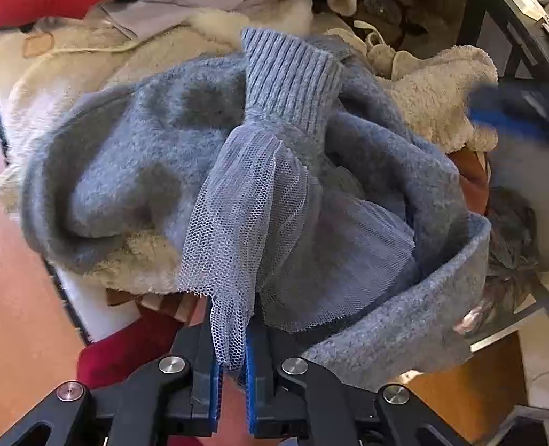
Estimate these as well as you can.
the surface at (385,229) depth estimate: 16.4 centimeters
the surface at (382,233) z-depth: 16.4 centimeters
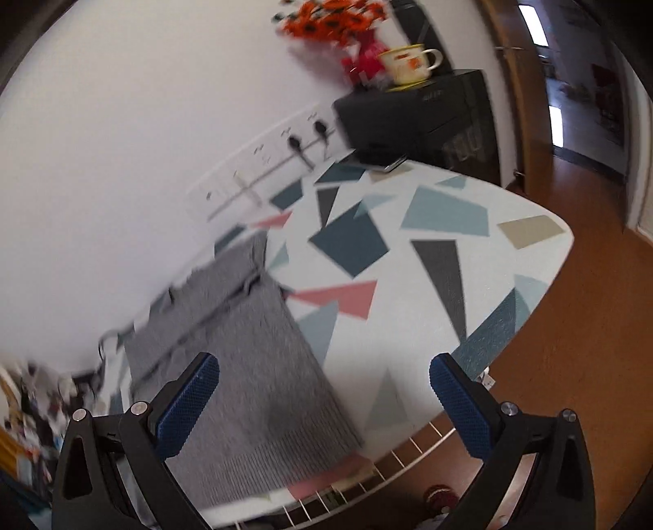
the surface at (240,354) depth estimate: 29.6 centimeters
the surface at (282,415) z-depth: 22.3 centimeters
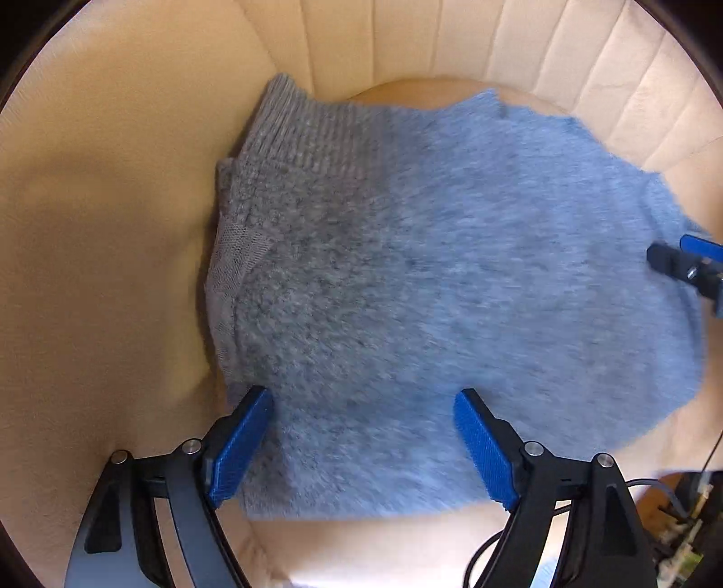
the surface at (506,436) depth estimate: 8.0 centimeters
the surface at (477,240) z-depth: 13.8 centimeters
